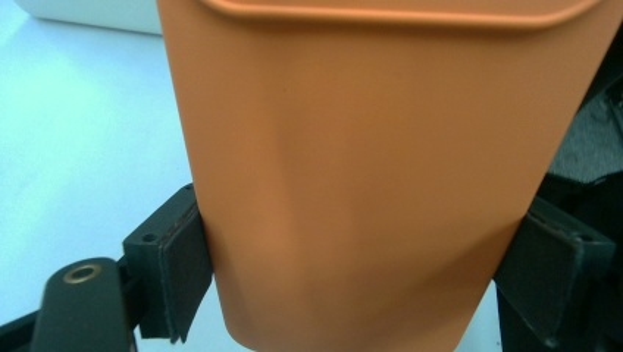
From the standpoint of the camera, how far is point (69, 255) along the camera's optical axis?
0.572 ft

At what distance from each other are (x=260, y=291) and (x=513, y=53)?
0.234 feet

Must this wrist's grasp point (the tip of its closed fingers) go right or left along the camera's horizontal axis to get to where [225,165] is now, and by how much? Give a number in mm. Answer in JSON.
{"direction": "left", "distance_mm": 26}

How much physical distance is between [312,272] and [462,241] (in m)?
0.034

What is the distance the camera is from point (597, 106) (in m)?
1.035

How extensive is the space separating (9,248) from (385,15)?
229mm

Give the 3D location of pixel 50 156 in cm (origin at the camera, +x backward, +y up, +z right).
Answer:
(-20.6, 1.3, -17.0)

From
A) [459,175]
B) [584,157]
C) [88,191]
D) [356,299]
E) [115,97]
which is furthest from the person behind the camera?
[584,157]

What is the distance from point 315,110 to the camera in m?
0.053

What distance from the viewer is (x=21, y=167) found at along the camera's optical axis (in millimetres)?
200

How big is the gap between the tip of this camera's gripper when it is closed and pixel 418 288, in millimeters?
44

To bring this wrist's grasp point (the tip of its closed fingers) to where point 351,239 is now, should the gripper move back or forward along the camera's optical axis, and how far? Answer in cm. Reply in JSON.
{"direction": "back", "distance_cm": 4.4}

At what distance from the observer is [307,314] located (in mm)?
84

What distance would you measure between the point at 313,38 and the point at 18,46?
32.5cm

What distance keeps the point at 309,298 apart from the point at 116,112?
0.704 feet

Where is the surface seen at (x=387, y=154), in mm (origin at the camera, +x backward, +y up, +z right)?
(-57, 4, 14)

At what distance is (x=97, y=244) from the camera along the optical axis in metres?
0.178

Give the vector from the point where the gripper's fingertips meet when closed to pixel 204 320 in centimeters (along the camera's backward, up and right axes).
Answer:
(-4.8, -6.6, -6.4)

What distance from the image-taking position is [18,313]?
0.159 meters

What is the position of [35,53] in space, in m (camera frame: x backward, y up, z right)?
(-0.251, 0.098, -0.219)

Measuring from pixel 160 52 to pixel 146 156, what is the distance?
10.2 cm

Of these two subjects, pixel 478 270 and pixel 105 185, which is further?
pixel 105 185

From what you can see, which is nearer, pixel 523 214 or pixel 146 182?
pixel 523 214

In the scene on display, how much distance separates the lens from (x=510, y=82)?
4.9cm

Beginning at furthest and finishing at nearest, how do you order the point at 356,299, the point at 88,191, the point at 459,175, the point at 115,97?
the point at 115,97, the point at 88,191, the point at 356,299, the point at 459,175

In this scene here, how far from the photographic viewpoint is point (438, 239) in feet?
0.226

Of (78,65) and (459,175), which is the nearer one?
(459,175)
